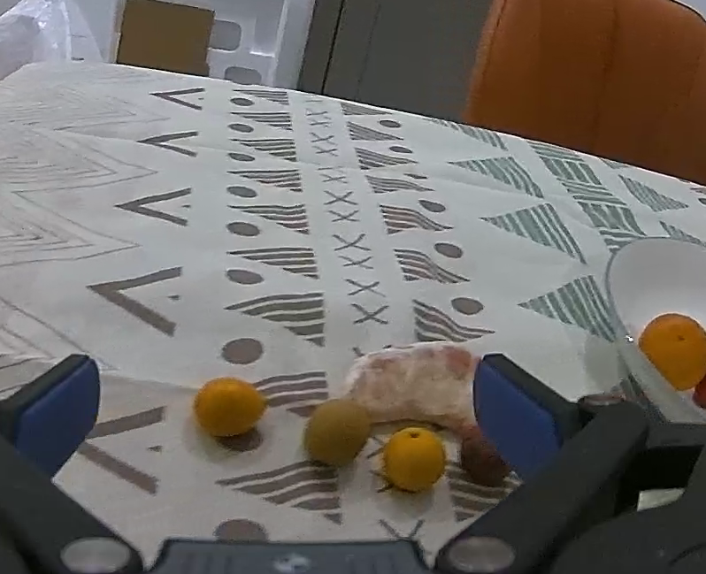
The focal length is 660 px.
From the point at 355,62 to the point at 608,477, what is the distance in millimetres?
1752

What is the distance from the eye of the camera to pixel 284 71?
1710 millimetres

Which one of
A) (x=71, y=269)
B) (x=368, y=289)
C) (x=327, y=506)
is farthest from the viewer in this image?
(x=368, y=289)

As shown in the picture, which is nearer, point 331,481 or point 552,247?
point 331,481

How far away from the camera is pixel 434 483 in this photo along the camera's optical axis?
0.255 m

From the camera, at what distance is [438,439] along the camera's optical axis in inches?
11.13

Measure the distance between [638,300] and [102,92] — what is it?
0.414 m

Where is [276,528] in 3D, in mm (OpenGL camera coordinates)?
(-26, -88, -227)

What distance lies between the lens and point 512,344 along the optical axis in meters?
0.341

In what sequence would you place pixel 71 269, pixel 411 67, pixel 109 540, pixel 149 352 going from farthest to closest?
pixel 411 67, pixel 71 269, pixel 149 352, pixel 109 540

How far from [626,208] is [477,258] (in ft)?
0.648

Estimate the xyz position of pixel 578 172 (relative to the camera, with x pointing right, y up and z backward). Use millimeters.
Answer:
(204, 98, -564)

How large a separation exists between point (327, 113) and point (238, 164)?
132mm

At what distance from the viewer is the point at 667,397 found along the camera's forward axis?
292 mm

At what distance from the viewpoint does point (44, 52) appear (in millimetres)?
1396

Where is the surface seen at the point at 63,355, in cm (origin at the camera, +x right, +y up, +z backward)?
(-12.2, -3.1, -26.0)

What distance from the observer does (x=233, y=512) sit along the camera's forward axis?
228mm

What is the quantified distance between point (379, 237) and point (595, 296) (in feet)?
0.481

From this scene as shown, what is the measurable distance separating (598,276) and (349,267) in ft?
0.592

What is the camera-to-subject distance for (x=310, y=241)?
37.4cm

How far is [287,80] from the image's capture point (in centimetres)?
172.4

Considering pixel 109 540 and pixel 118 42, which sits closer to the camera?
pixel 109 540

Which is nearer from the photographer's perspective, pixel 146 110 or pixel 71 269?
pixel 71 269
